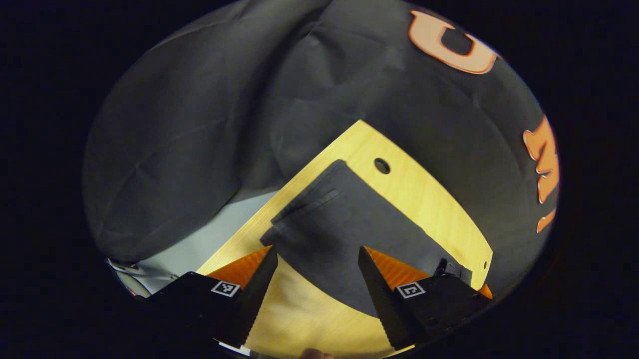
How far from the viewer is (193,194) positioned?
57.7 centimetres

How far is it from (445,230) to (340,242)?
0.368 metres

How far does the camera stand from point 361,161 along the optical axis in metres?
0.389

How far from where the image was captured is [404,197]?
1.214 feet

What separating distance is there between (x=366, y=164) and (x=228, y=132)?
0.503 metres

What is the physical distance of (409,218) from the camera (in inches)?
13.47

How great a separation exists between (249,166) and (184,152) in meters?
0.429

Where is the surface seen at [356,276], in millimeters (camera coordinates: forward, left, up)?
(243, -69, -196)

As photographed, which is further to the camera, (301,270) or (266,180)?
(266,180)

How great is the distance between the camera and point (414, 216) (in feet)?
1.149

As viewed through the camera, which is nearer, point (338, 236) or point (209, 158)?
point (338, 236)

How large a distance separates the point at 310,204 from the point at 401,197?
0.783ft

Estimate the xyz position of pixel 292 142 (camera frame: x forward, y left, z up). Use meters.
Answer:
(0.722, 0.126, 0.219)

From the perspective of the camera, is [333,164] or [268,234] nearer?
[268,234]

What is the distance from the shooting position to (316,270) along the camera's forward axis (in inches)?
9.21

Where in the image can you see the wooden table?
(424,199)

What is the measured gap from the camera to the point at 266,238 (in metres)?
0.234

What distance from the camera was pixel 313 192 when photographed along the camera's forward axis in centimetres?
29.8
